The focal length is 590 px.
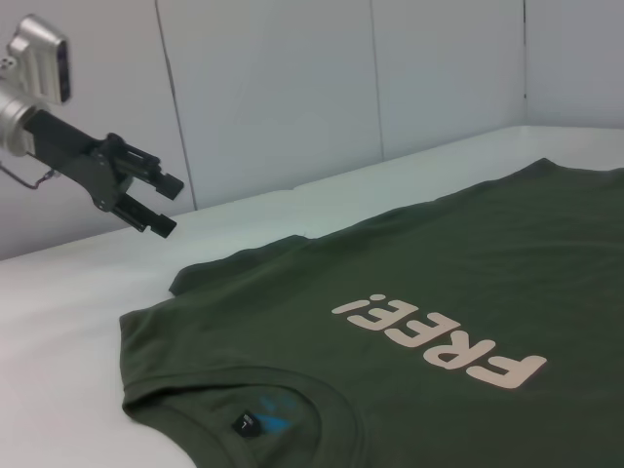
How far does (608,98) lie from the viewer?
44.80 inches

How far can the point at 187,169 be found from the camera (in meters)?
0.928

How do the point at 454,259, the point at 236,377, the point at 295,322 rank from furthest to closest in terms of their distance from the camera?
the point at 454,259
the point at 295,322
the point at 236,377

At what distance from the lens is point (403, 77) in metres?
1.124

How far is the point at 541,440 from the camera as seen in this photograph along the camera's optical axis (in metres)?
0.310

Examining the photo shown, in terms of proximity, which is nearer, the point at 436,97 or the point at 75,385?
the point at 75,385

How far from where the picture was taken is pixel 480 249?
595 millimetres

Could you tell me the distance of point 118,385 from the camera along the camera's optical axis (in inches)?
17.08

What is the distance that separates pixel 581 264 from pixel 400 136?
0.667 metres

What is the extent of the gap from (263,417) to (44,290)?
0.400m

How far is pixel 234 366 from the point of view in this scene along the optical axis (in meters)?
0.421

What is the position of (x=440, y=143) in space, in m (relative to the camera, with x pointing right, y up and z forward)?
(0.250, 0.188, 1.207)

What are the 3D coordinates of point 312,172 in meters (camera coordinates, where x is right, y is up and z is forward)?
(-0.009, 0.115, 1.055)

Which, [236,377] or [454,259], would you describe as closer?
[236,377]

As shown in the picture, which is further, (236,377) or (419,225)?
(419,225)

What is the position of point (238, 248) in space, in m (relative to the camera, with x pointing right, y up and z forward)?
(-0.096, -0.015, 0.713)

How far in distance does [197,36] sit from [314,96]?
0.742 ft

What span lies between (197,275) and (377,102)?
0.623m

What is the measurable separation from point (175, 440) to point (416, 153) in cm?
89.4

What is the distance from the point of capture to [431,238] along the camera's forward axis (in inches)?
25.37

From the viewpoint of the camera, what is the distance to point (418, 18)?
111.4 centimetres

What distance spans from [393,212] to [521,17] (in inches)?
29.67

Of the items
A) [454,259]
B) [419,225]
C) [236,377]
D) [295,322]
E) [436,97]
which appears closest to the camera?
[236,377]
